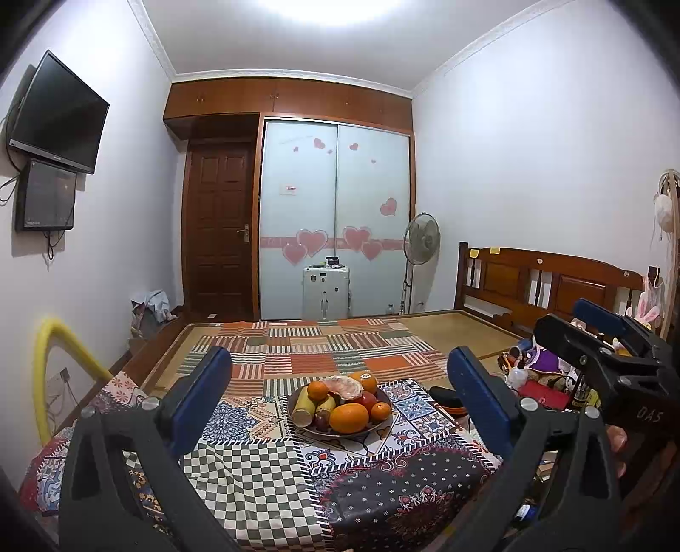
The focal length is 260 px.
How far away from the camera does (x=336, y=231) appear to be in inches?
94.65

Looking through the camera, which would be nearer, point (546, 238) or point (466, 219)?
point (546, 238)

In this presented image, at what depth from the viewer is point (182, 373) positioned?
33.05 inches

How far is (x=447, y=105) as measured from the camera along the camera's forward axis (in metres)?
1.83

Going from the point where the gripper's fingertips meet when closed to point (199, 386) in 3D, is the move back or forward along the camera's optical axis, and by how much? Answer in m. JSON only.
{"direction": "back", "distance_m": 0.049}

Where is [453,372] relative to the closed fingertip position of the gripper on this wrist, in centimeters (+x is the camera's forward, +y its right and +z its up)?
(-2.4, 5.2, -1.1)

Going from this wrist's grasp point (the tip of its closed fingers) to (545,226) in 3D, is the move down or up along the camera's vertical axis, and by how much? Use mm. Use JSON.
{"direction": "up", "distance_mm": 298}

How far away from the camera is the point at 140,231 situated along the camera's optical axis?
66.92 inches

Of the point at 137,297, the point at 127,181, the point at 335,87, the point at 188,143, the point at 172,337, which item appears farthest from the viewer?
the point at 188,143

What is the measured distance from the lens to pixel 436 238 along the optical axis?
209.1 cm

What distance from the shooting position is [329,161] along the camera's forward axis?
7.553ft

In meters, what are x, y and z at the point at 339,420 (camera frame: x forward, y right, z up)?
(0.364, -0.001, -0.230)

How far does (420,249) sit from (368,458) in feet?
6.19

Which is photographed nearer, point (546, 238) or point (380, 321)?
point (546, 238)

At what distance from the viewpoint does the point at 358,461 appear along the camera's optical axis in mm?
322

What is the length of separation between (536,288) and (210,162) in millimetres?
3250

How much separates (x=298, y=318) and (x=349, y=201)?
1198 mm

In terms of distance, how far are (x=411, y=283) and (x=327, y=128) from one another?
1.67 meters

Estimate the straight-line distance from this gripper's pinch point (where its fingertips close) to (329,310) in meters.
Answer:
1.97

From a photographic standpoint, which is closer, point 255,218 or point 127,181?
point 127,181

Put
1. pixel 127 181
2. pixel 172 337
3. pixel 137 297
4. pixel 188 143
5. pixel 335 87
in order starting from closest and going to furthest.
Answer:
pixel 172 337
pixel 127 181
pixel 137 297
pixel 335 87
pixel 188 143

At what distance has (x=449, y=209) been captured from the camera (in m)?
2.00

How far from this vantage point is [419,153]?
2.39 m

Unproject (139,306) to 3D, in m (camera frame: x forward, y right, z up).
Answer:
(1.561, -1.553, -0.255)

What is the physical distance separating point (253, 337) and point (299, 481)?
3.566 feet

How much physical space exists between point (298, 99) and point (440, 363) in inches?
97.19

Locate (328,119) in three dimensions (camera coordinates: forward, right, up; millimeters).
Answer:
(2195, -119, 1485)
